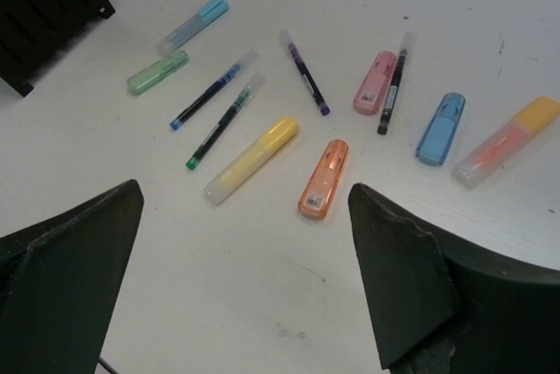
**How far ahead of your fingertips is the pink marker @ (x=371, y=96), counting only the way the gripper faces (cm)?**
22 cm

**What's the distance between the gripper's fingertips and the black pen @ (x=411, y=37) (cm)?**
39 cm

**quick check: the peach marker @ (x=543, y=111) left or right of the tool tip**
Right

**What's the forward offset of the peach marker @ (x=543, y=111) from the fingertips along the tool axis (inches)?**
7 in

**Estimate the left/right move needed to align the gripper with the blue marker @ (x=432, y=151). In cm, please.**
Right: 17 cm

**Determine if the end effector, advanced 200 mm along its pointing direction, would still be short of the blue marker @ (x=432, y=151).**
No

